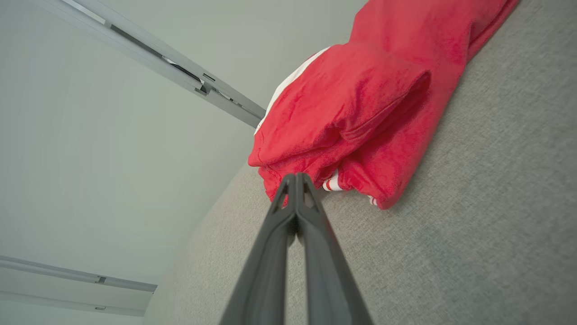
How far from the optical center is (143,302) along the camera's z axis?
93.6 cm

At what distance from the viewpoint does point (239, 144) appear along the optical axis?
74.3 cm

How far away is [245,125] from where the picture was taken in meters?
0.71

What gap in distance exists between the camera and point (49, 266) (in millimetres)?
810

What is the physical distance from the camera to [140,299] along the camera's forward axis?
0.93 meters

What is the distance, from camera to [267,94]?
2.202 ft

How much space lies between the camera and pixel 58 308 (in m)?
0.75

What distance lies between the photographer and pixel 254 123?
0.71 m
